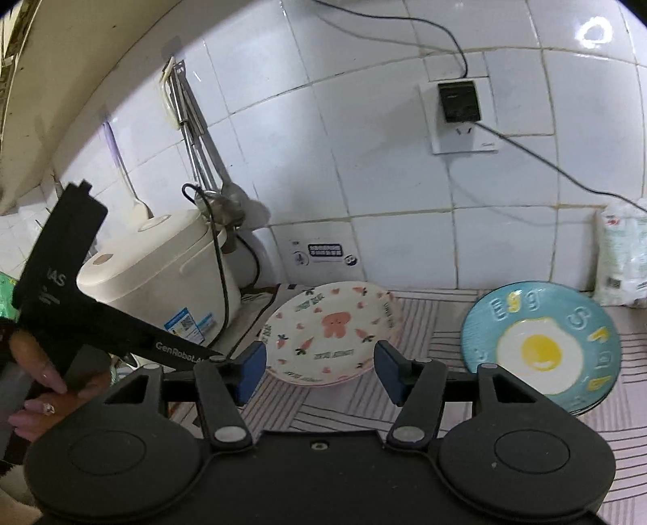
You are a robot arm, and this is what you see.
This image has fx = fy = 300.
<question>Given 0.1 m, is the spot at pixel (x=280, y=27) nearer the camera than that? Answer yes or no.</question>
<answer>no</answer>
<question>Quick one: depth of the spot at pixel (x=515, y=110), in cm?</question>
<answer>It's about 24.1 cm away.</answer>
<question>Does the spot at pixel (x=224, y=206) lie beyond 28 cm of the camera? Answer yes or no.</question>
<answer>yes</answer>
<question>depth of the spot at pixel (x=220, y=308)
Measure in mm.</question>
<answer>I'd say 446 mm.</answer>
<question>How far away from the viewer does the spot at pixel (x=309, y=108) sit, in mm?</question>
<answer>It's roughly 348 mm from the lens.</answer>
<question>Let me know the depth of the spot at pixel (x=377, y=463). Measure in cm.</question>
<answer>4.9 cm.</answer>
